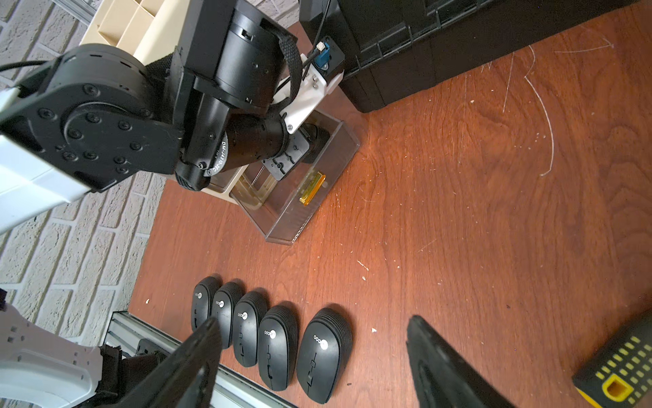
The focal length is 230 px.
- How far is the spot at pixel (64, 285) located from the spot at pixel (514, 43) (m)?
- 0.983 m.
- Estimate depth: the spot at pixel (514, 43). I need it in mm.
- 264 mm.
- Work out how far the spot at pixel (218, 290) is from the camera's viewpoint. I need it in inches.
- 15.6 in.
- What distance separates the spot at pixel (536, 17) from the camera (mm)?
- 236 mm.
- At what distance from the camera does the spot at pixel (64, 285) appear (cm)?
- 57.1 cm.
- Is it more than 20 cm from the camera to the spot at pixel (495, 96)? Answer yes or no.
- Yes.
